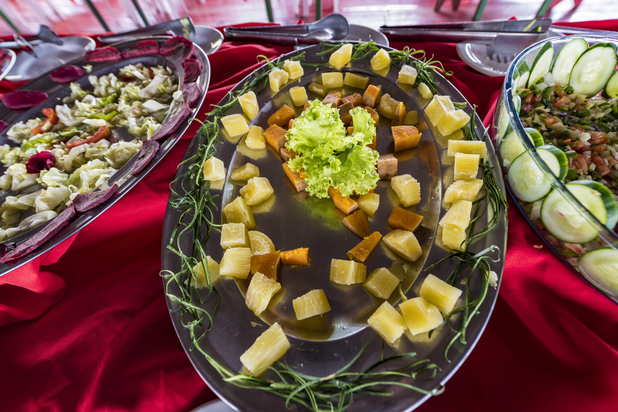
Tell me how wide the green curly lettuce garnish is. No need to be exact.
4 inches.
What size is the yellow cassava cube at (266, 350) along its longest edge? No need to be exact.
2 inches.
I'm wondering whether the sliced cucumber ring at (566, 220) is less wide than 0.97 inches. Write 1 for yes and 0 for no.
0
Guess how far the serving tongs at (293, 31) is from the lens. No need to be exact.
24 inches.
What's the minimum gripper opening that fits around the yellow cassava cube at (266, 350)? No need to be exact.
1 inch.
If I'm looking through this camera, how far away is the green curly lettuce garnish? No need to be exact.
16 inches.
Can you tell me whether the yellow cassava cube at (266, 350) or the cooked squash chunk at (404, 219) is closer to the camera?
The yellow cassava cube.
